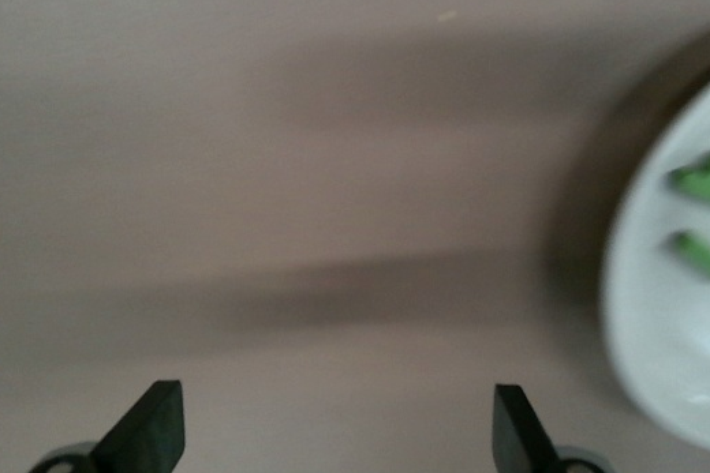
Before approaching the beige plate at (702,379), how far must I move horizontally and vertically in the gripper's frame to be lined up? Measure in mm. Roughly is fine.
The gripper should go 158 millimeters to the right and 28 millimeters down.

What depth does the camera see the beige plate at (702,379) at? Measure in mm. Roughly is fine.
237 millimeters from the camera.

